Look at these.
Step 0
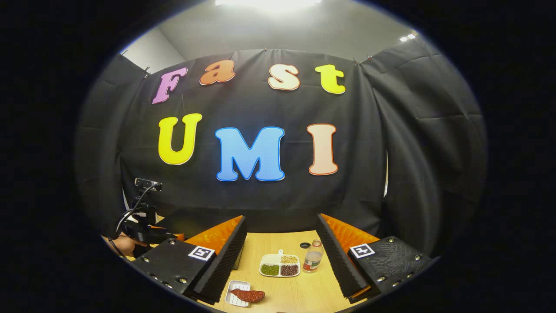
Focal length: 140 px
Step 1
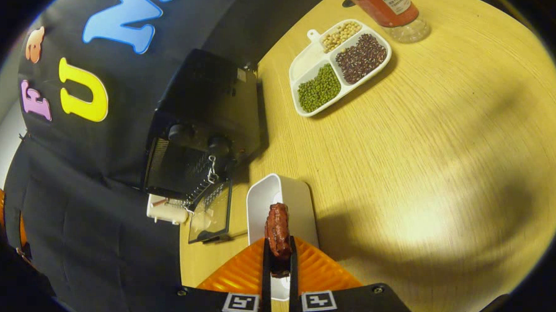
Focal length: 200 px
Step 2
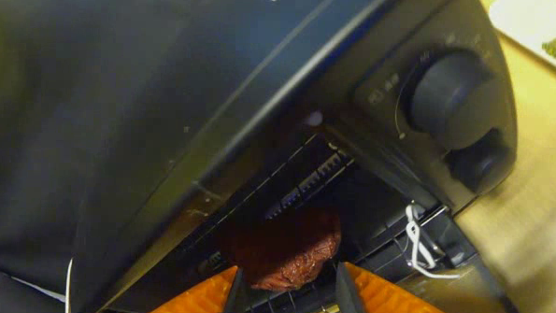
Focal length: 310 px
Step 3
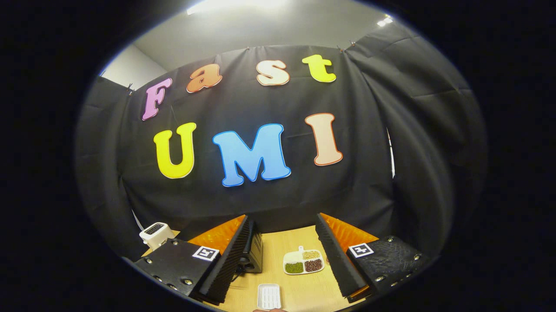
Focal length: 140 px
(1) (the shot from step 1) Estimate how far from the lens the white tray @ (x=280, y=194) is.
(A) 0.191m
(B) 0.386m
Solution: A
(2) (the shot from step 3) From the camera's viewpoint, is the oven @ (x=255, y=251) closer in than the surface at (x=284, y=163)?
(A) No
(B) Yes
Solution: B
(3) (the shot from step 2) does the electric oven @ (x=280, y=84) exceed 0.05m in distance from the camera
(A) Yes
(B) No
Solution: A
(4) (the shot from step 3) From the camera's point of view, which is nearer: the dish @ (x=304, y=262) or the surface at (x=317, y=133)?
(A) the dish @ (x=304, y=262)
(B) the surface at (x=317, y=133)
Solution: A
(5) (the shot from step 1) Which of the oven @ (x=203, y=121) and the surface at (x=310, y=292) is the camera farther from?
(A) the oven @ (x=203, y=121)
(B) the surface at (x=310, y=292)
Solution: A
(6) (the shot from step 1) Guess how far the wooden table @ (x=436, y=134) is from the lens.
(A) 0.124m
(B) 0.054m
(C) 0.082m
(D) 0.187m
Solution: A
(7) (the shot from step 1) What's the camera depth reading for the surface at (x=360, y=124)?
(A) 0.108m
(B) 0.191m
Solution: B
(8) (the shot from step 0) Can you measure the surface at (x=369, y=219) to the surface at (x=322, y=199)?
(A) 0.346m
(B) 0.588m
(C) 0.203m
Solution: A
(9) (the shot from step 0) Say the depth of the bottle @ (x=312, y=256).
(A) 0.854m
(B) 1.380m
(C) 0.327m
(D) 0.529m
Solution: C
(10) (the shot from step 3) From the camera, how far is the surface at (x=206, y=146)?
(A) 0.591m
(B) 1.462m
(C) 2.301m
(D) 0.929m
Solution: A
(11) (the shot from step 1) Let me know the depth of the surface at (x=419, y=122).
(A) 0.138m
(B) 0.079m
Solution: A
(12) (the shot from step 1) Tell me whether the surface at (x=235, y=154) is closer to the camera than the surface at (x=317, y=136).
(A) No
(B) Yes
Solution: A
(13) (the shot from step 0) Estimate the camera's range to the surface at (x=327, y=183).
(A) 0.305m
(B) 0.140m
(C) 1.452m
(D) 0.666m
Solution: D
